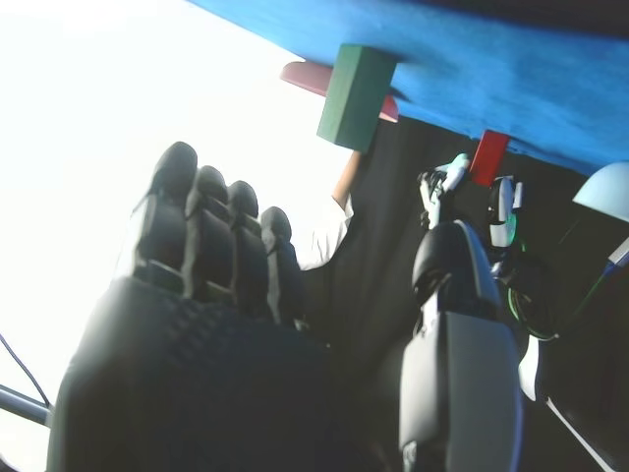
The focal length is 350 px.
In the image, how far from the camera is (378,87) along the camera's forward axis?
0.688 ft
